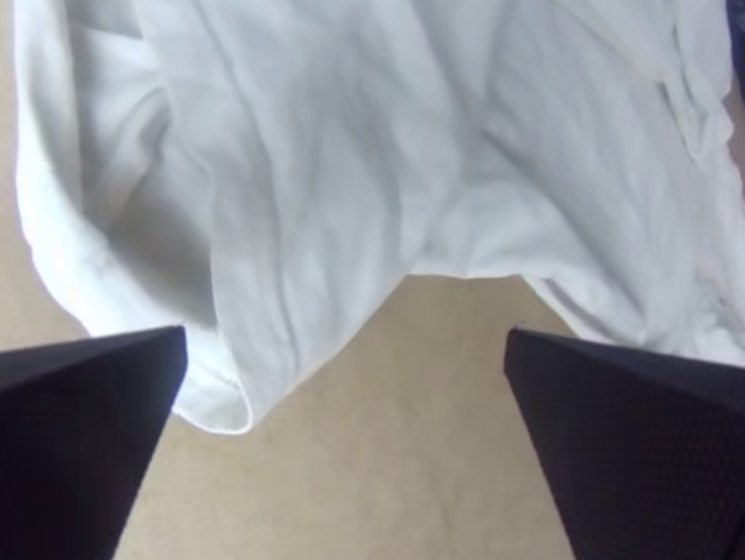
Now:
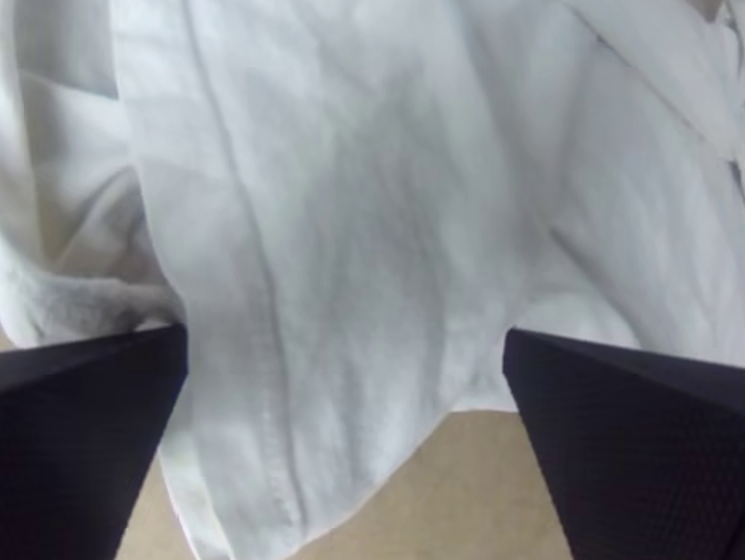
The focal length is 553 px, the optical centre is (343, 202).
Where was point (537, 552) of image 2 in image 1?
[499, 406]
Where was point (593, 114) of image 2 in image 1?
[521, 41]
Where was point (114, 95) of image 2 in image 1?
[139, 35]
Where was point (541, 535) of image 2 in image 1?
[500, 390]
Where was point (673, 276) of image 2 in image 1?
[603, 177]
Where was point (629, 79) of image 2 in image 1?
[554, 11]
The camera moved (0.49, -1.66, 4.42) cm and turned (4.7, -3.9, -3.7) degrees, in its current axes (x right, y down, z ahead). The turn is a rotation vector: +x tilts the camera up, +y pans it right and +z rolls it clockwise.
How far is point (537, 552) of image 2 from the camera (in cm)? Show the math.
Same point in image 1: (499, 406)
Lens distortion: too large to triangulate
Depth by eye: about 15.9 cm
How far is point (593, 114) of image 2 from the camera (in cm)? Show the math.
Same point in image 1: (521, 41)
Lens distortion: too large to triangulate
Depth by eye: about 23.1 cm
